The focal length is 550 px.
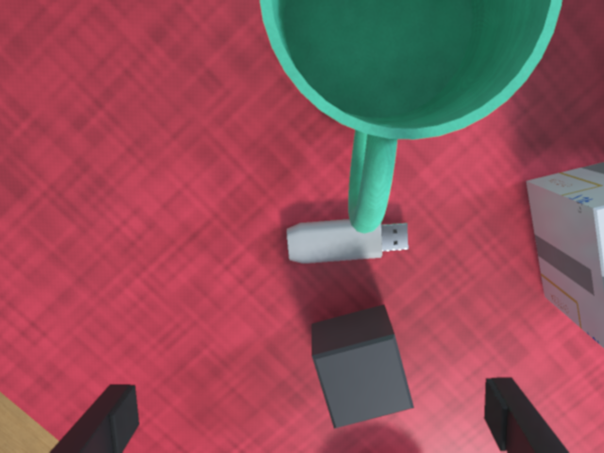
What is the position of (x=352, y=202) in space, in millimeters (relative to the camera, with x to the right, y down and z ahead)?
(19, -9, 206)

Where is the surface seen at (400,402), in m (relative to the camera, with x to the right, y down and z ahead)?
(0.041, 0.074, 0.228)

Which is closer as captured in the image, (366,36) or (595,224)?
(595,224)

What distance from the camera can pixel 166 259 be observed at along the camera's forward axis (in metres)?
0.253

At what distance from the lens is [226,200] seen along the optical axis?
0.246m

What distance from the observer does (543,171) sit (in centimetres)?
24.0

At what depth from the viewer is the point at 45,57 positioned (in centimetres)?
23.3

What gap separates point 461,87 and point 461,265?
3.44 inches

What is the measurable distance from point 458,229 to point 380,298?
0.157ft

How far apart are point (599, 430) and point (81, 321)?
25.9cm

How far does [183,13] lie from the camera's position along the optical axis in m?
0.228

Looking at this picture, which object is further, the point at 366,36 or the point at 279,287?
the point at 279,287

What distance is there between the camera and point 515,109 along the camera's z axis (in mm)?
234

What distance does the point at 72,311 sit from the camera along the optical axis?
26.0 cm

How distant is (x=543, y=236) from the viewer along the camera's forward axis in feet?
0.773

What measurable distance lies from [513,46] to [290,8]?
9.5 centimetres

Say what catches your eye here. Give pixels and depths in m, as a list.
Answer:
- block (360,366): 0.225 m
- plug (343,241): 0.240 m
- mug (405,71): 0.227 m
